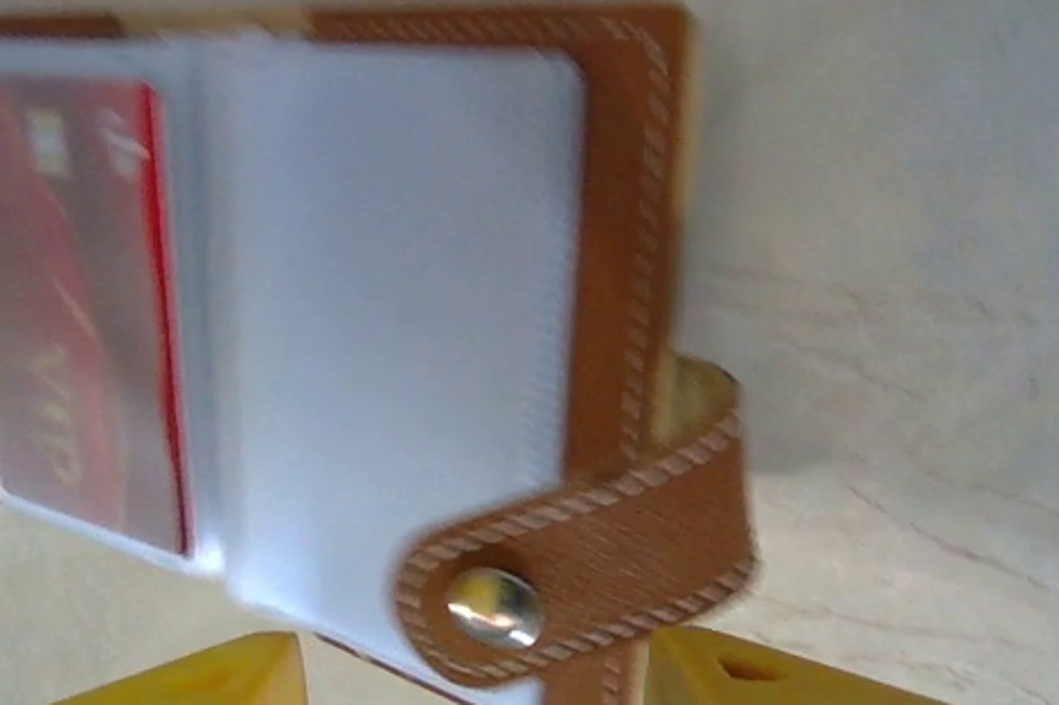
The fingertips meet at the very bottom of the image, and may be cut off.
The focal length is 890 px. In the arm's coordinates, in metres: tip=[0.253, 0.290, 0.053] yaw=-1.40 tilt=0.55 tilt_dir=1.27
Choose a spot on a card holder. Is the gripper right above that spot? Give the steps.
Card holder: at (632, 543)
Going straight down, the gripper lands at: (517, 630)
Gap right in the image ≈ 0.011 m
Gap up in the image ≈ 0.010 m
Image right, in the arm's axes = (cos(yaw), sin(yaw)) = (cos(-1.40), sin(-1.40)) = (0.170, -0.985)
Image up, in the arm's axes = (-sin(yaw), cos(yaw)) = (0.985, 0.170)
Move = gap right × image right + gap up × image up = 0.011 × (0.170, -0.985) + 0.010 × (0.985, 0.170) = (0.012, -0.009) m
Target = tip + move = (0.253, 0.290) + (0.012, -0.009) = (0.265, 0.281) m
Distance to move = √(0.012² + (-0.009)²) = 0.015 m
Lined up (within 0.02 m)? 0.015 < 0.02, so yes
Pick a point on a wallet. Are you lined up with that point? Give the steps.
Wallet: at (312, 280)
Going straight down, the gripper lands at: (517, 630)
Gap right in the image ≈ -0.043 m
Gap up in the image ≈ 0.036 m
Image right, in the arm's axes = (cos(yaw), sin(yaw)) = (cos(-1.40), sin(-1.40)) = (0.170, -0.985)
Image up, in the arm's axes = (-sin(yaw), cos(yaw)) = (0.985, 0.170)
Move = gap right × image right + gap up × image up = -0.043 × (0.170, -0.985) + 0.036 × (0.985, 0.170) = (0.028, 0.048) m
Target = tip + move = (0.253, 0.290) + (0.028, 0.048) = (0.281, 0.338) m
Distance to move = √(0.028² + 0.048²) = 0.056 m
Lined up (within 0.02 m)? 0.056 ≥ 0.02, so no
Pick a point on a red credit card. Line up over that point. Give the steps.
Red credit card: at (55, 156)
Going straight down, the gripper lands at: (517, 630)
Gap right in the image ≈ -0.096 m
Gap up in the image ≈ 0.054 m
Image right, in the arm's axes = (cos(yaw), sin(yaw)) = (cos(-1.40), sin(-1.40)) = (0.170, -0.985)
Image up, in the arm's axes = (-sin(yaw), cos(yaw)) = (0.985, 0.170)
Move = gap right × image right + gap up × image up = -0.096 × (0.170, -0.985) + 0.054 × (0.985, 0.170) = (0.037, 0.104) m
Target = tip + move = (0.253, 0.290) + (0.037, 0.104) = (0.290, 0.394) m
Distance to move = √(0.037² + 0.104²) = 0.110 m
Lined up before the move (within 0.02 m)? 0.110 ≥ 0.02, so no
